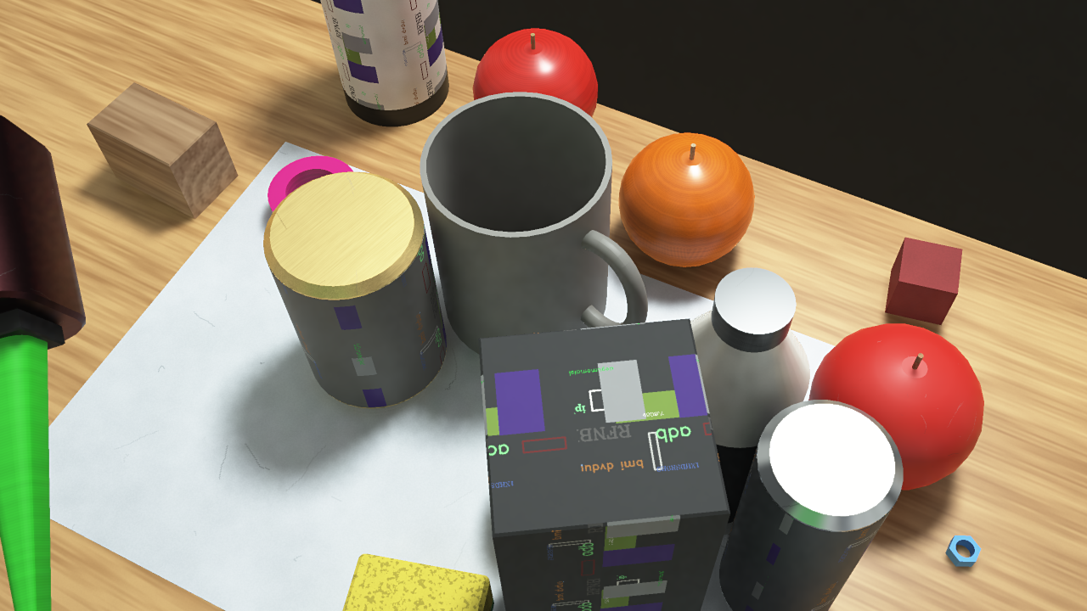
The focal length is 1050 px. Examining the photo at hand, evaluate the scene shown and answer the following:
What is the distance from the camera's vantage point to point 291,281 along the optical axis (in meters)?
0.47

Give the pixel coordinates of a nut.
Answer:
(966, 543)

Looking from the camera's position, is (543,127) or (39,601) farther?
(543,127)

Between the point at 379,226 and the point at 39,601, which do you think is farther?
the point at 379,226

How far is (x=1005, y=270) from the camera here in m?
0.59

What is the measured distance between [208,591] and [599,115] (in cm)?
36.3

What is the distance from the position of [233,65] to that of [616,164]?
26.9 cm

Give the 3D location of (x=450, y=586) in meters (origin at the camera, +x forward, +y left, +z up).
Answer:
(0.464, 0.041, -0.124)

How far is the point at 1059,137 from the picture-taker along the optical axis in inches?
32.92

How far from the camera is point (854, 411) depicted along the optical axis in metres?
0.39

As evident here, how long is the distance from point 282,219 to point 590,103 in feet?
0.70

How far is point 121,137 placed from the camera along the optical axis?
0.60 metres

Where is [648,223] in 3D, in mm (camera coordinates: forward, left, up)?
(557, -56, 44)

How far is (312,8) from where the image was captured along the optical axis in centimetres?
73.1

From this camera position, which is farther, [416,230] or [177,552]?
[177,552]

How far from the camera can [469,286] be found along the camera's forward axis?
1.689ft

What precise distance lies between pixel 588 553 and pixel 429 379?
256mm

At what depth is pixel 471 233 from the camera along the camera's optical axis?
18.72 inches

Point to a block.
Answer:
(164, 149)
